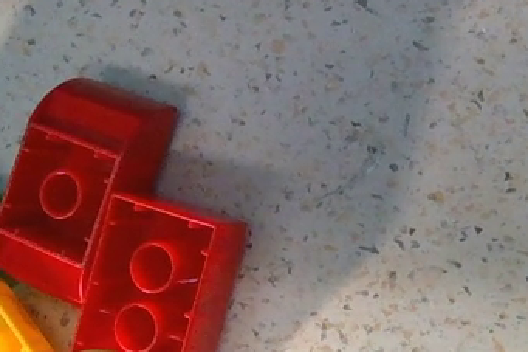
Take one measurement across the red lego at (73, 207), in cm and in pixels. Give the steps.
Actual size ≈ 5.9 cm
Edges: (45, 292), (113, 89)
Size in the image = √((113 - 45)² + (292 - 89)²) = 214 px
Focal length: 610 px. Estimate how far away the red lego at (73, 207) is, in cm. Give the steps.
Depth = focal length · actual size / size in the image = 610 · 5.9 / 214 = 16.8 cm
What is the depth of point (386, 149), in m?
0.164
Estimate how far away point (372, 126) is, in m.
0.165
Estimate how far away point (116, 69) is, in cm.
18.6
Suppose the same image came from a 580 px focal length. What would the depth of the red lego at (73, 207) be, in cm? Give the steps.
Depth = focal length · actual size / size in the image = 580 · 5.9 / 214 = 16.0 cm
